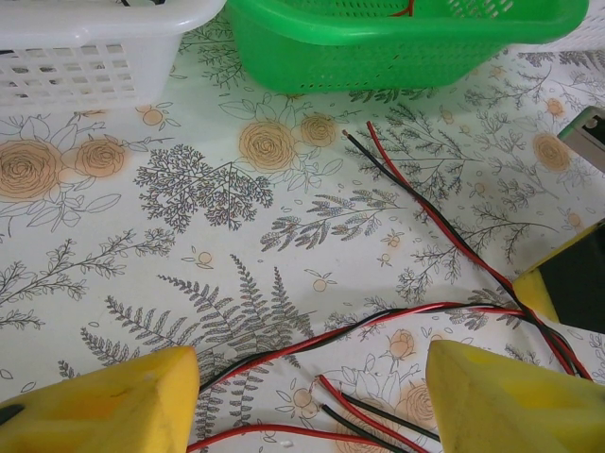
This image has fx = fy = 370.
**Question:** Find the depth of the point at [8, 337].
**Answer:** 18.5 cm

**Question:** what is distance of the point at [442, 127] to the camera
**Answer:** 30.7 cm

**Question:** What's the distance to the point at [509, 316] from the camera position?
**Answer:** 26.4 cm

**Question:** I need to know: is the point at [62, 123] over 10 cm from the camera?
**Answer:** Yes

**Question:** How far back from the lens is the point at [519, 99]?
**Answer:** 34.4 cm

